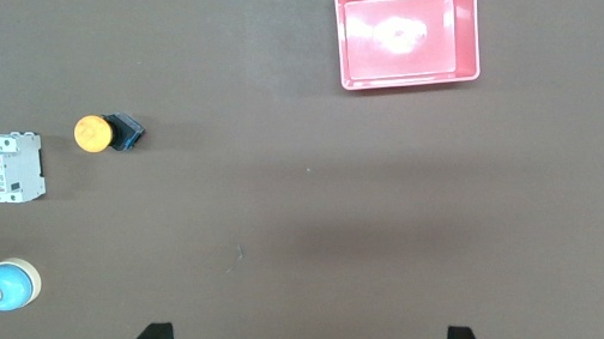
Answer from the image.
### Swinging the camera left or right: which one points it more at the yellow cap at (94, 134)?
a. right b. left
b.

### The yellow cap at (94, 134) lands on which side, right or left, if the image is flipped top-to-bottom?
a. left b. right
a.

